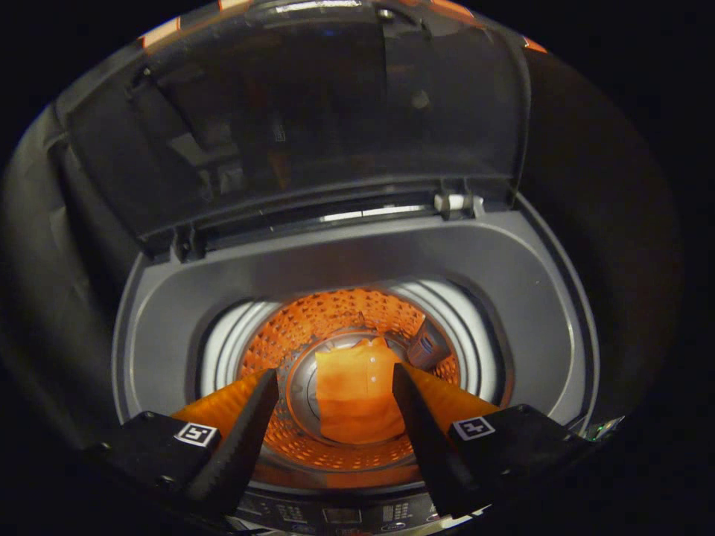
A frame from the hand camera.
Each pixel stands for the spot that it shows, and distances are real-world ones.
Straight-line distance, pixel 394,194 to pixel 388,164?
24 mm

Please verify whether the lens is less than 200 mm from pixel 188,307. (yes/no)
Yes

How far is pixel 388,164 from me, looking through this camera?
136 mm

